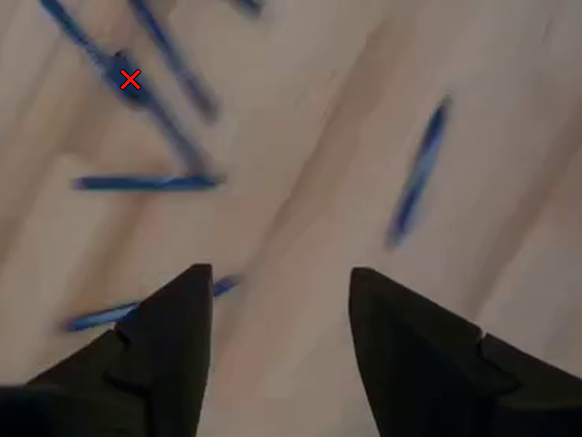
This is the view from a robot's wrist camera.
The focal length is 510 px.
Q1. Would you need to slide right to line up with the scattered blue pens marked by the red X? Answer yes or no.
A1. no

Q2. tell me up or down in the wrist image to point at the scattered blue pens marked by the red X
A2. Go up.

